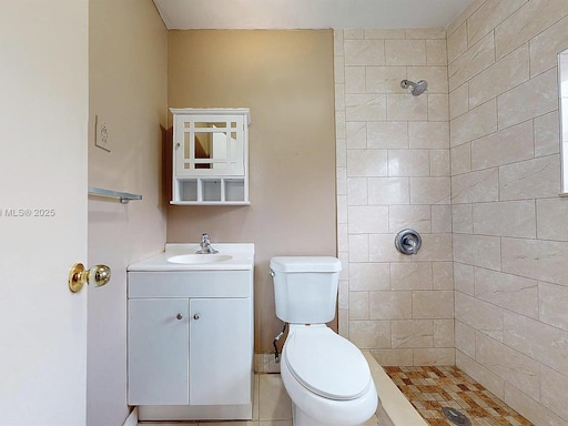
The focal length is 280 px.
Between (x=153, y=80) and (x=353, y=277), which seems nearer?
(x=153, y=80)

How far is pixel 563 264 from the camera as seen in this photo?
127cm

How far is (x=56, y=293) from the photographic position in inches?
20.3

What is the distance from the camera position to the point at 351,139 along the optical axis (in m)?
1.92

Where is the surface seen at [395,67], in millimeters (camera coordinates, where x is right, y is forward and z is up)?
(741, 1939, 983)

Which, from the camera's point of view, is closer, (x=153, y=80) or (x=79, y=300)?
(x=79, y=300)

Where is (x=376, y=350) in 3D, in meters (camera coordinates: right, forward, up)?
(0.60, 1.89, -0.90)

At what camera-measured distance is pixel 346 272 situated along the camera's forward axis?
1.89 metres

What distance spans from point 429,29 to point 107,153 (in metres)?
2.14

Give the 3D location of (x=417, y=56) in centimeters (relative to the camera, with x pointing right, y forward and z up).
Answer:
(89, 195, 106)

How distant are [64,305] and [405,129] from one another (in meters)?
2.02

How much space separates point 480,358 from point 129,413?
6.27 feet

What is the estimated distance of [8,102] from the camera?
0.41m

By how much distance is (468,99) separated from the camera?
179 cm

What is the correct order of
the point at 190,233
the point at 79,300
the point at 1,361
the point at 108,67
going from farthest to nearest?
the point at 190,233 > the point at 108,67 > the point at 79,300 > the point at 1,361

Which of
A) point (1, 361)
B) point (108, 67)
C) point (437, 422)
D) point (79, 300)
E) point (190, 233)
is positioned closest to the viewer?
point (1, 361)

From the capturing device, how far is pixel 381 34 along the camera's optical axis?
1.93 m

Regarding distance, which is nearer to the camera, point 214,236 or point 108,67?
point 108,67

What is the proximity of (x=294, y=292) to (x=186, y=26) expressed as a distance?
183 centimetres

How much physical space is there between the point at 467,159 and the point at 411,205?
0.42 metres

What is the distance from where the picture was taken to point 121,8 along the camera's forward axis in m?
1.20

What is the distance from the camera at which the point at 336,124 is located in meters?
1.92

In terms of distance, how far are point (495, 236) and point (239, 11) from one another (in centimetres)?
197
